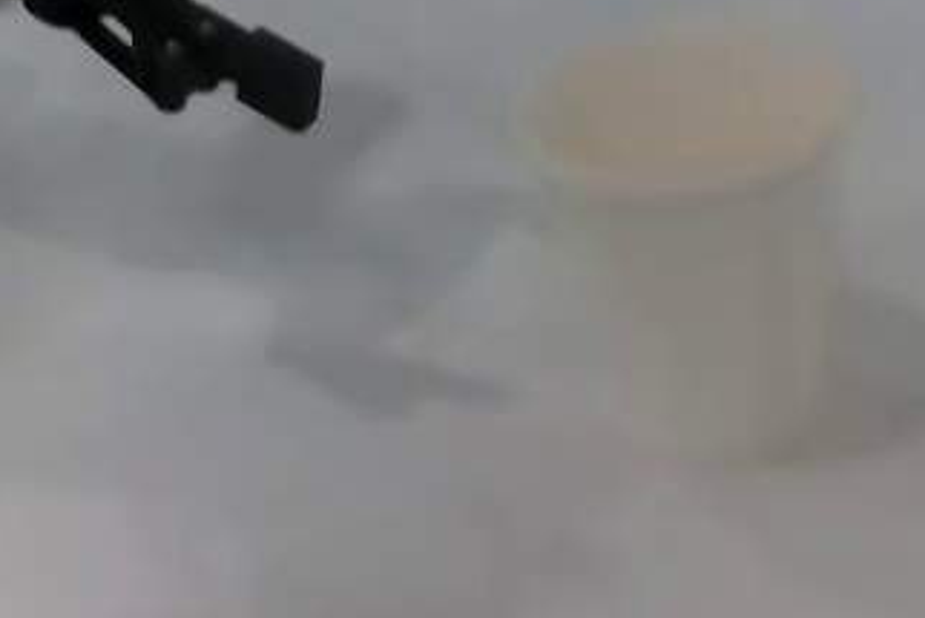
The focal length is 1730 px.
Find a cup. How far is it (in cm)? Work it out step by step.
Position in the image: (688, 139)
Edge pixels: (689, 21), (689, 458)
Span in pixels = 458 - 21 = 437 px
True span ≈ 10.2 cm
Depth = focal length · true span / span in pixels = 1730 · 10.2 / 437 = 40.4 cm
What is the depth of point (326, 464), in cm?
42.5
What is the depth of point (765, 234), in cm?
36.5
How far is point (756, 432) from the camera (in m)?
0.401
